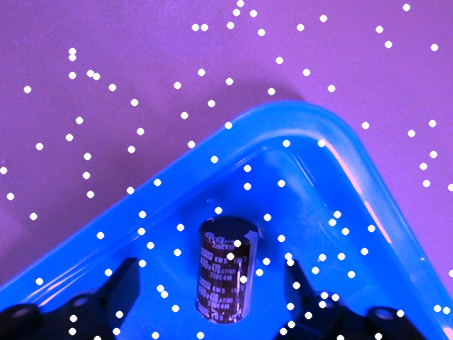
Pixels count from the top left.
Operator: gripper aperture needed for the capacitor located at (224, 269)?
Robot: 2.6cm
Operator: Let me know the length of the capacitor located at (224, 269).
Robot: 5.3cm
